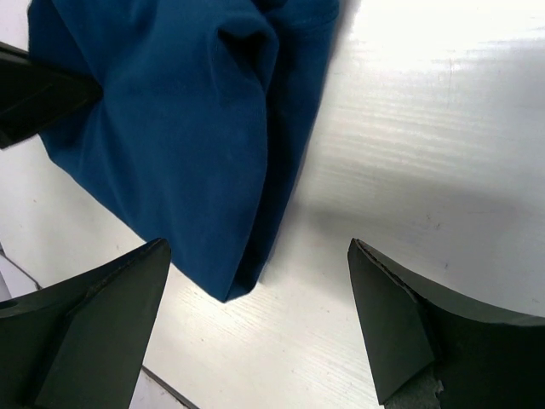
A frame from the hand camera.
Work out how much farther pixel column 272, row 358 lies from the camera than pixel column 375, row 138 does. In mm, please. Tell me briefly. Close to 122 mm.
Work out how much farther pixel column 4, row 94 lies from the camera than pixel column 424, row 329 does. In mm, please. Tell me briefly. Close to 160 mm.
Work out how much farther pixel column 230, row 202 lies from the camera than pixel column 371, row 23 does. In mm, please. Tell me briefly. Close to 60 mm.
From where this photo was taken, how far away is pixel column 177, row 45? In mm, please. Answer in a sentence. Pixel column 177, row 45 sits about 195 mm away.
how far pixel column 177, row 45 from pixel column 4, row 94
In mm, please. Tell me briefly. About 143 mm apart.
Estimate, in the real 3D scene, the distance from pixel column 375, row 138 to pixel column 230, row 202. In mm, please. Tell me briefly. Around 96 mm, point to point.
